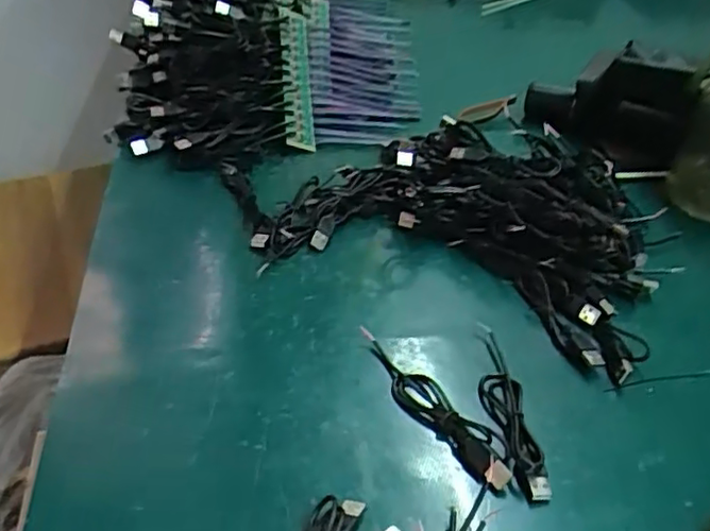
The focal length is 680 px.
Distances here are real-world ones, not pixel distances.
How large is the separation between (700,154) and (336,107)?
342 millimetres

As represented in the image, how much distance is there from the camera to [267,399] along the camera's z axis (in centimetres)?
41.6

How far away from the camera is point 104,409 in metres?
0.412

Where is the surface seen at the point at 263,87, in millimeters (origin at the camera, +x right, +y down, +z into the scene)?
(-88, -170, 646)

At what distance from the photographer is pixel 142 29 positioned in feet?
2.189

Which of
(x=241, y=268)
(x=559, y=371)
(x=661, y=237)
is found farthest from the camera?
(x=661, y=237)

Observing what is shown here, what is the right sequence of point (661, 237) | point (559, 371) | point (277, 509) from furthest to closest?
1. point (661, 237)
2. point (559, 371)
3. point (277, 509)

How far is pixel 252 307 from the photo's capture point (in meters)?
0.481

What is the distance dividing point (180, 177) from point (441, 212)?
24.1cm

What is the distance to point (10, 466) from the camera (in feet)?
1.904

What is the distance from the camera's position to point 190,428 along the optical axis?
40.1 cm

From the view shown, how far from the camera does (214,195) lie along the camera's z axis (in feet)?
1.930

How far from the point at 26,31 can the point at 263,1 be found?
648 mm

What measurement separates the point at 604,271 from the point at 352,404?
0.758 ft

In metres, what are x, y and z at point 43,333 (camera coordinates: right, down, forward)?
(-0.336, 0.074, 0.729)

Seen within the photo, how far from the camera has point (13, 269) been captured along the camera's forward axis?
812 mm

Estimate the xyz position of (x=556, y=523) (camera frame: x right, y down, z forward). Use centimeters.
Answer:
(11.1, 14.1, 37.1)

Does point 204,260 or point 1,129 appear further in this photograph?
point 1,129

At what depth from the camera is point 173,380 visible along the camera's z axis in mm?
428

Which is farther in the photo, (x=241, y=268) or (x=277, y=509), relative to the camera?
(x=241, y=268)

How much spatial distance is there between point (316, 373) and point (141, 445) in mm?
115

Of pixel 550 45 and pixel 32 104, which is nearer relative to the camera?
pixel 550 45

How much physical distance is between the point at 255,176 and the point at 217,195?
0.136ft
